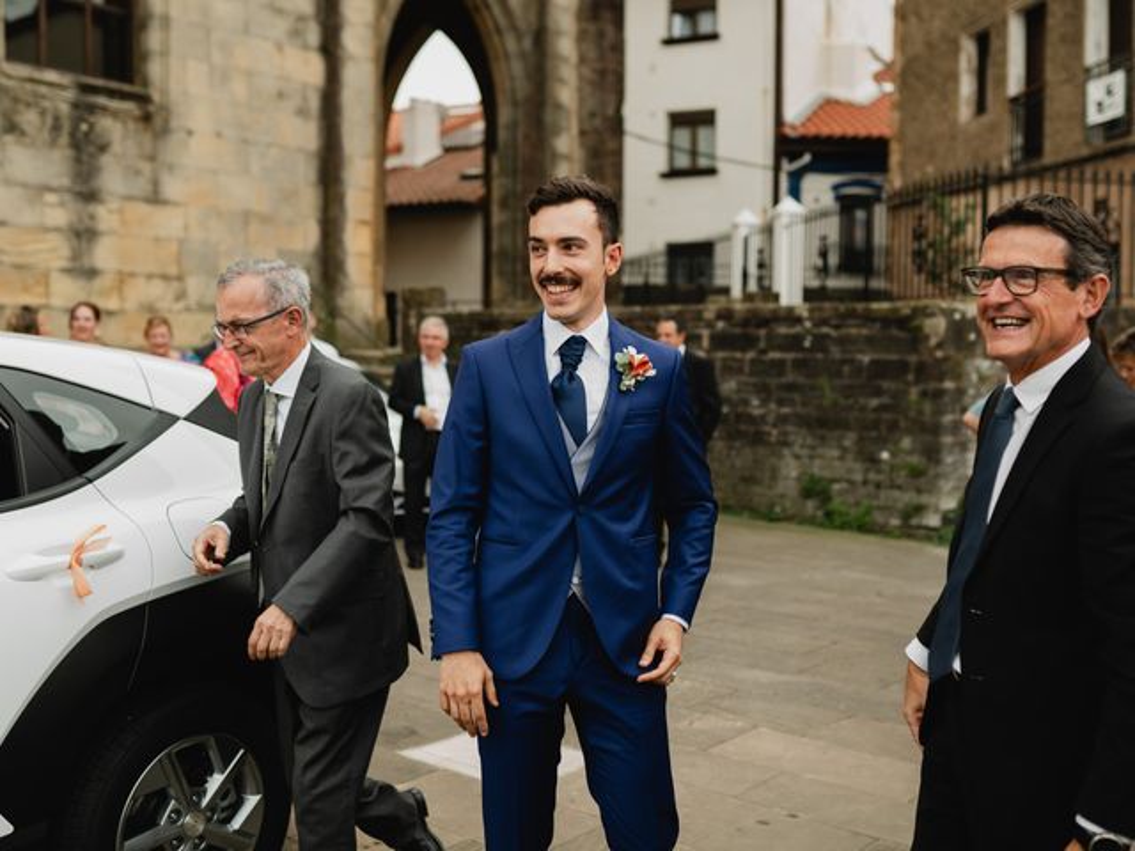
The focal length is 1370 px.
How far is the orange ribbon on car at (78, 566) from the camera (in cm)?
346.3
